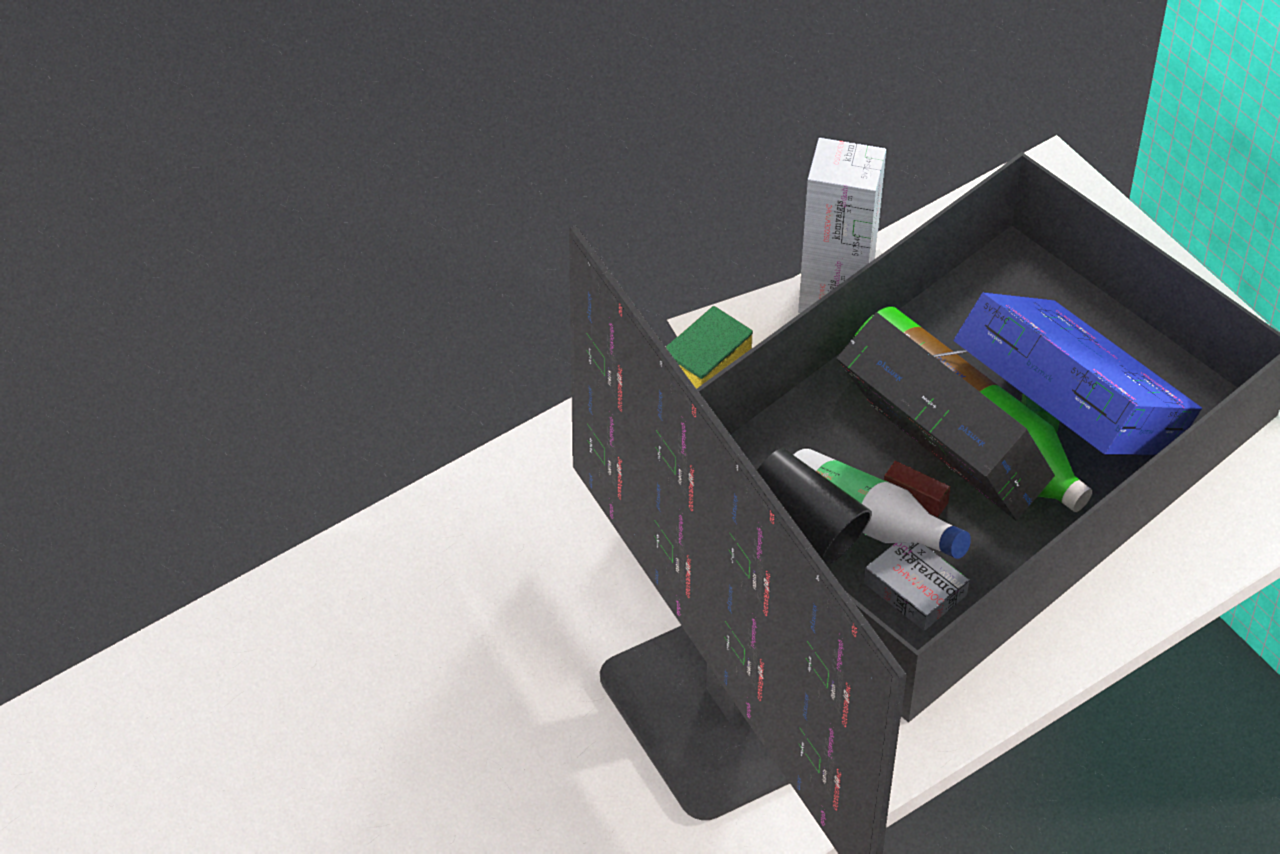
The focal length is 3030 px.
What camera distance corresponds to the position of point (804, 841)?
3.02 meters

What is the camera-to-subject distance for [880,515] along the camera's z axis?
315.8 centimetres

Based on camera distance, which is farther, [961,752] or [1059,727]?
[1059,727]

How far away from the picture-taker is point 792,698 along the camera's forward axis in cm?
286.2

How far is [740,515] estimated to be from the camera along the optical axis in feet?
9.18

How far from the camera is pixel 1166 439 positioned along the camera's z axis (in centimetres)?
328.8

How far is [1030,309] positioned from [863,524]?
33.1cm

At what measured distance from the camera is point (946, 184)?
4695 millimetres

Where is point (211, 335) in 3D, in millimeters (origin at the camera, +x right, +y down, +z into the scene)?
(-635, -136, 4486)

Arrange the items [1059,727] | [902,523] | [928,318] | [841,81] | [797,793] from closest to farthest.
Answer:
[797,793] < [902,523] < [928,318] < [1059,727] < [841,81]

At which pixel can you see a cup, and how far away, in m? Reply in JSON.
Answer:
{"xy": [815, 504], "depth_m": 3.124}

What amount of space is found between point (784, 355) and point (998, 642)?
1.338 ft

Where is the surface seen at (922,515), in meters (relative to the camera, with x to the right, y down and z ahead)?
(0.294, 0.092, 3.146)

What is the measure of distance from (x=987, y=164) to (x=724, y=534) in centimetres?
198.8

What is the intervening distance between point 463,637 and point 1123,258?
2.871 feet

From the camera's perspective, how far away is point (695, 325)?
3.40 meters

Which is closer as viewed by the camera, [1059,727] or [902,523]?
[902,523]

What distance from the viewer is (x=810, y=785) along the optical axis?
2.91 meters
